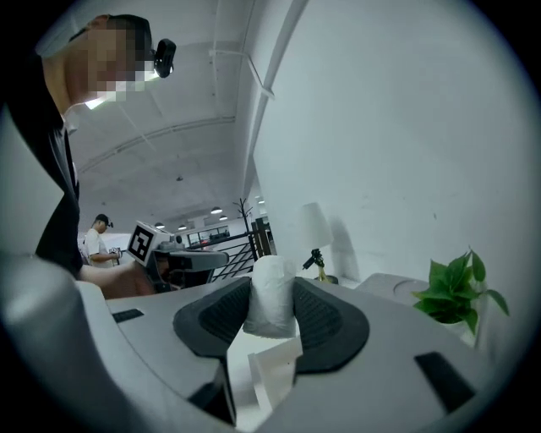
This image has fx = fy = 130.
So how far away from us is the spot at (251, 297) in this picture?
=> approximately 9.4 cm
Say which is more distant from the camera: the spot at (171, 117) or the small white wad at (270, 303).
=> the spot at (171, 117)
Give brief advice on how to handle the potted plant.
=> Hold the pot, not the leaves.
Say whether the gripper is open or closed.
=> The gripper is partly closed, with its jaws around an object.
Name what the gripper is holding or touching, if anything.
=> A white, rounded, soft-looking object.
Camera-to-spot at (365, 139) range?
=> approximately 31.9 cm
